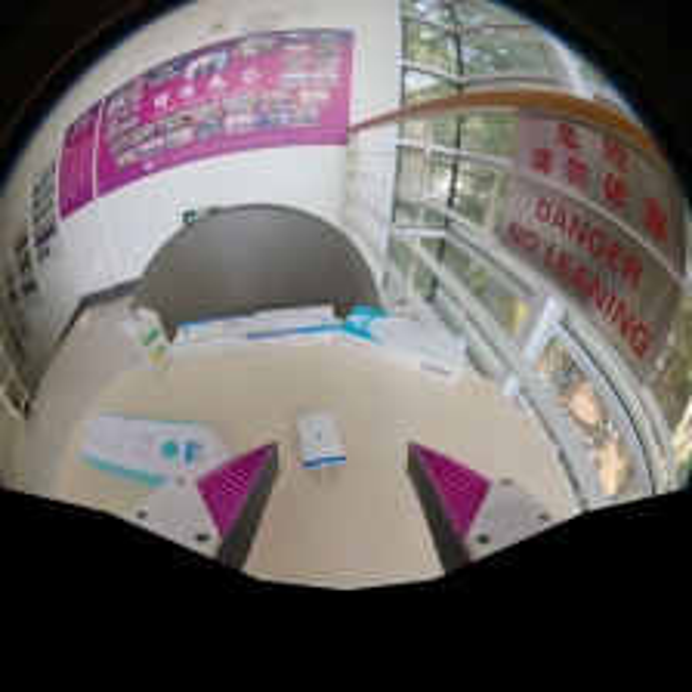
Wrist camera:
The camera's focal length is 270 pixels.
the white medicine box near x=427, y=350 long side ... 15.5 centimeters.
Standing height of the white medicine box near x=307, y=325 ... 1.8 centimeters.
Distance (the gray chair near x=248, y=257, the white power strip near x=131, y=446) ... 80.1 centimeters.
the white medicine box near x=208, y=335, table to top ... 1.6 centimeters.
